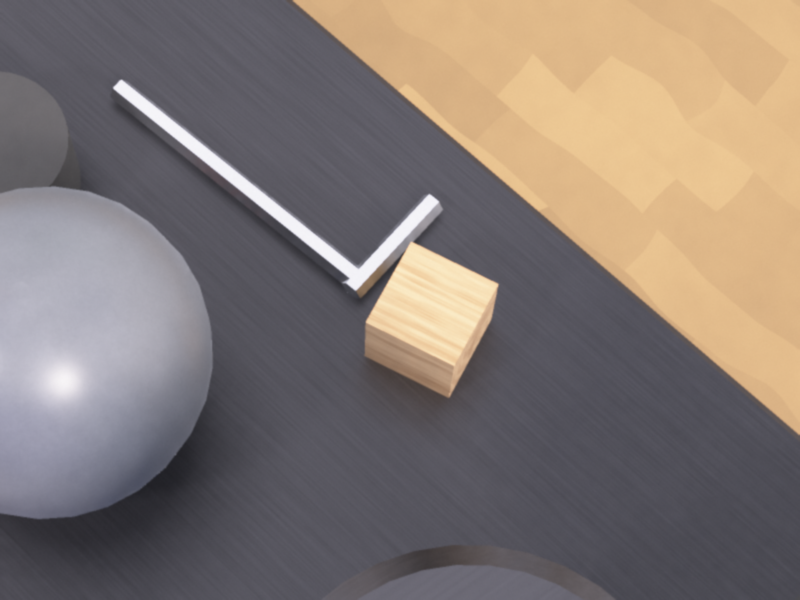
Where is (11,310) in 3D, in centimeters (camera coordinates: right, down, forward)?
(-7.2, 0.2, 34.6)

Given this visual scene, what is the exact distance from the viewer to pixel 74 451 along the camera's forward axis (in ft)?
1.156

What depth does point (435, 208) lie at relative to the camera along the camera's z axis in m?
0.425

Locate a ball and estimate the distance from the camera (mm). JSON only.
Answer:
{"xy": [92, 352], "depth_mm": 348}

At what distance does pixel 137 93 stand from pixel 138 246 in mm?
80

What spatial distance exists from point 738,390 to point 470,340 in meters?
0.063

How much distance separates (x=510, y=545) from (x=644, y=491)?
3.2cm

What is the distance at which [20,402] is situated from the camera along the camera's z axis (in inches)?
13.64

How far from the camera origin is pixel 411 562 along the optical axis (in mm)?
277

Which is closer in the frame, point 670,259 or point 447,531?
point 447,531

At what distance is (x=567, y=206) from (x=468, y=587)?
3.803 feet

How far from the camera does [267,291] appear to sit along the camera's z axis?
16.57 inches

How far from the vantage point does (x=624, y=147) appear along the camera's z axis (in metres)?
1.441

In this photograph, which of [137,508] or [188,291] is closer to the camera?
[188,291]

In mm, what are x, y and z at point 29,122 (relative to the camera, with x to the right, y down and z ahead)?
(-81, -39, 411)

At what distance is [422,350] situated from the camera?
0.395 meters

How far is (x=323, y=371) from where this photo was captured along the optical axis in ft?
1.359

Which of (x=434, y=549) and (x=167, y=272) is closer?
(x=434, y=549)
